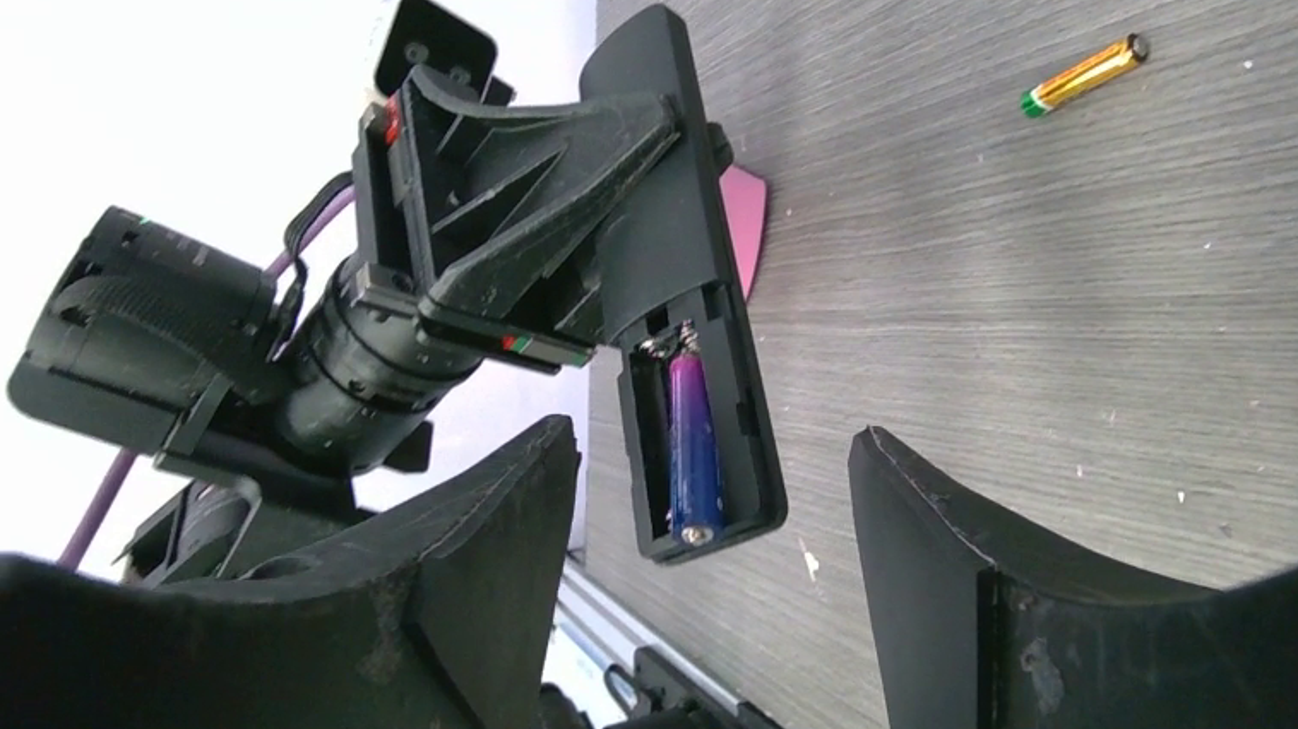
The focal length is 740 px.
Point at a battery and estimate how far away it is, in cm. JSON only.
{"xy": [690, 442], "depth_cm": 15.5}
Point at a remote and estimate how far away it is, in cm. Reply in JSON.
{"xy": [682, 272], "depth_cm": 17.2}
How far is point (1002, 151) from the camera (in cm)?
28.8
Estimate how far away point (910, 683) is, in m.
0.10
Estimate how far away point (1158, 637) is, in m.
0.05
